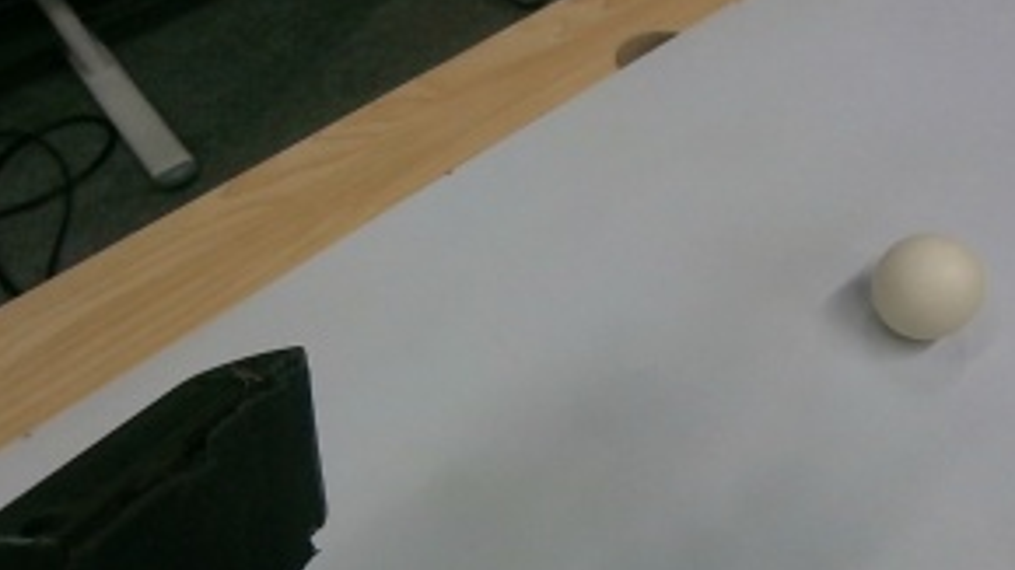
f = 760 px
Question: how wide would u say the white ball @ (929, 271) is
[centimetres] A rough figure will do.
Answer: Around 4 centimetres.

